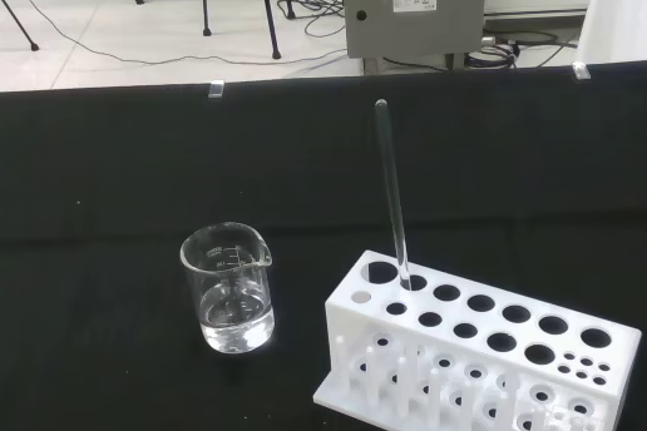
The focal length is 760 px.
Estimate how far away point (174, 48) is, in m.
2.813
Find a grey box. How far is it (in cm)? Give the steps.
Pixel: (448, 29)
Endpoints: (345, 8), (483, 9)
Apparent size = sqrt((483 - 345)^2 + (9 - 8)^2) = 138 px
Real size ≈ 43.6 cm
Depth = focal length * real size / apparent size = 760 * 43.6 / 138 = 240.1 cm
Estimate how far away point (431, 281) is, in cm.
61.2
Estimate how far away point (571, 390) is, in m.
0.531
